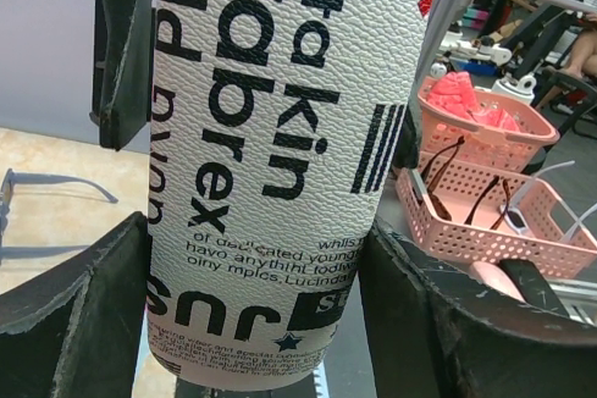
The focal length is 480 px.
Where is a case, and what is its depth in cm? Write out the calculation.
Location: (271, 114)
Edges: (152, 122), (398, 134)
Size in the image = sqrt((398 - 152)**2 + (134 - 122)**2) = 246 px
Physical size ~ 5.7 cm
Distance from the camera = focal length * physical size / size in the image = 480 * 5.7 / 246 = 11.1 cm
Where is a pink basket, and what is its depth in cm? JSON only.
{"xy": [491, 199], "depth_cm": 90.8}
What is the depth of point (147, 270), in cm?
13.3
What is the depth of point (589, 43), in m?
3.41
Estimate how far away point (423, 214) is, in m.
0.76
